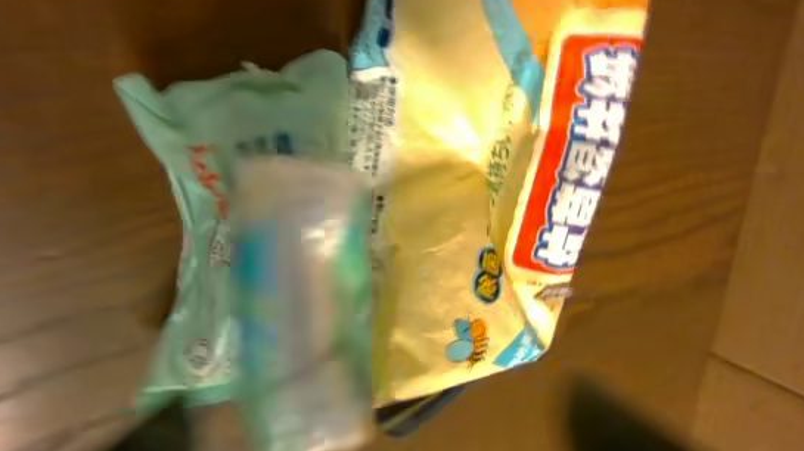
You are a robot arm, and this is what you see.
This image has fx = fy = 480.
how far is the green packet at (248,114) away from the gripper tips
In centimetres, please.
I estimate 11.5 cm.
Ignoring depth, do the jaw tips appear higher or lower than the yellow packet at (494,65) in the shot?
The jaw tips are lower in the shot.
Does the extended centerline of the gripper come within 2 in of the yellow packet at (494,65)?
No.
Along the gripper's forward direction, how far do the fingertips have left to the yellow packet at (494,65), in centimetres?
8.9 cm more.
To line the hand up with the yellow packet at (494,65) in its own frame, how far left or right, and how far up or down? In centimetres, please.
You'd move 4.0 cm to the right and 6.1 cm up.
